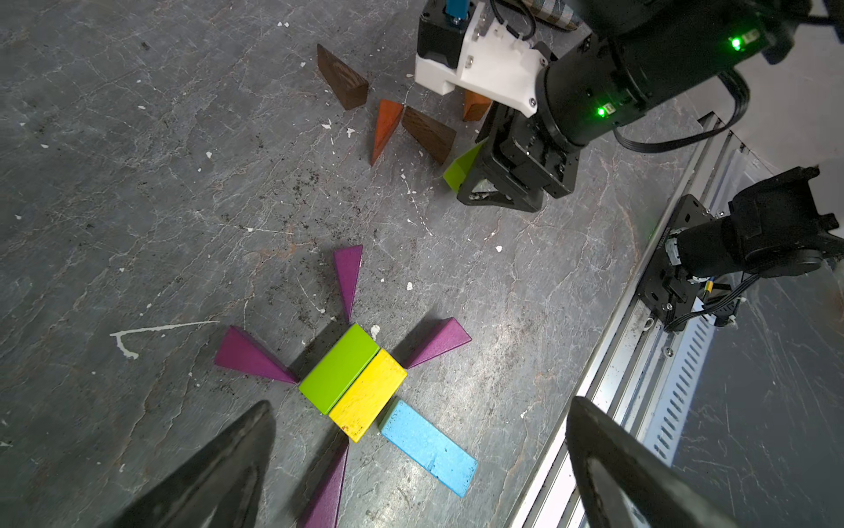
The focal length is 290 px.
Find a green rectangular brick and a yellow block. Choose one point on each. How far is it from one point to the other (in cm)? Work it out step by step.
Green rectangular brick: at (326, 383), depth ≈ 22.1 cm
Yellow block: at (356, 411), depth ≈ 22.2 cm
Gap across the image ≈ 3.0 cm
Depth gap = 22.2 − 22.1 = 0.1 cm
Total distance = √(gap across the image² + depth gap²) = √(3.0² + 0.1²) = 3.0 cm
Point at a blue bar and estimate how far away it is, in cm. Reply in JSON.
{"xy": [411, 433], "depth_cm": 24.2}
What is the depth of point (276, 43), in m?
0.321
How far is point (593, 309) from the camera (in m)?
0.343
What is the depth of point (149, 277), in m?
0.232
